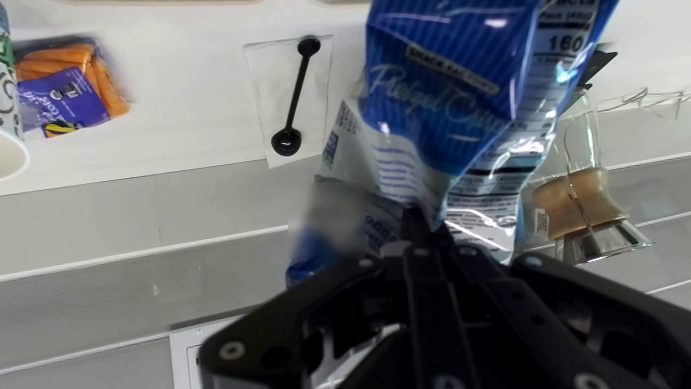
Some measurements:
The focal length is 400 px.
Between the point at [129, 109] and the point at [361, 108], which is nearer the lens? point at [361, 108]
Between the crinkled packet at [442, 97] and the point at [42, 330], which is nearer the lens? crinkled packet at [442, 97]
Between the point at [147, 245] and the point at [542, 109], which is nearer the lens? point at [542, 109]
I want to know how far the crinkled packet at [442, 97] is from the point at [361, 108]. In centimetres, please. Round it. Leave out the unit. 3
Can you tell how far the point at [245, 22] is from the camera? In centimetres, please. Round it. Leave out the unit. 33
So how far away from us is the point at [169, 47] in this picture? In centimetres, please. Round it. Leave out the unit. 33
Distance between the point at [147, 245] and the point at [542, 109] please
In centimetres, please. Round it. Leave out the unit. 50
